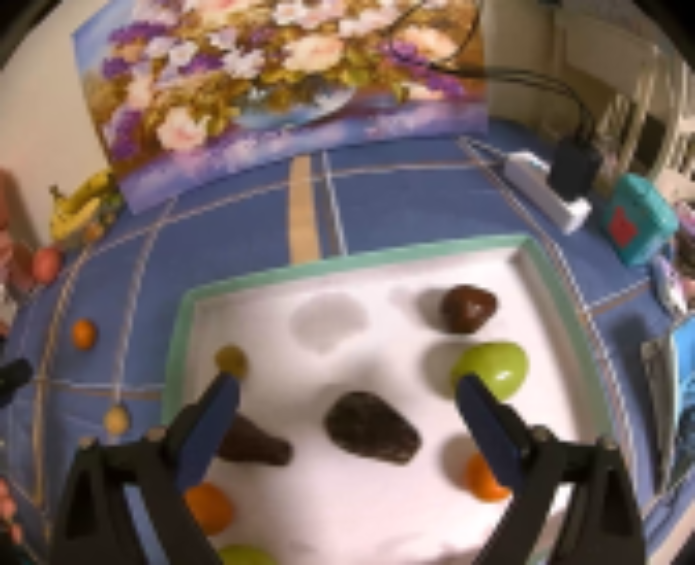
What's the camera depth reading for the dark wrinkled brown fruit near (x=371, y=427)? 13 centimeters
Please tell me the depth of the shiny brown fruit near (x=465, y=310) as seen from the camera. 16 centimeters
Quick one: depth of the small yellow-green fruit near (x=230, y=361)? 17 centimeters
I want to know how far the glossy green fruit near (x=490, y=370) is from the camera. 13 centimeters
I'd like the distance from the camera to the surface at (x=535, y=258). 19 centimeters
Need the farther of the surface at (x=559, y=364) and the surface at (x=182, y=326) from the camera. the surface at (x=182, y=326)
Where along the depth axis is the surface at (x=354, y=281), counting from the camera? 21 centimeters
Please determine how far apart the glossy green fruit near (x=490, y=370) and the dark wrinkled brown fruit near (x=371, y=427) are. 7 centimeters
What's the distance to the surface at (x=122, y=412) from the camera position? 16 centimeters
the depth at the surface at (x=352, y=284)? 21 centimeters
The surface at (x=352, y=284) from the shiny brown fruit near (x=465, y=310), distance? 9 centimeters
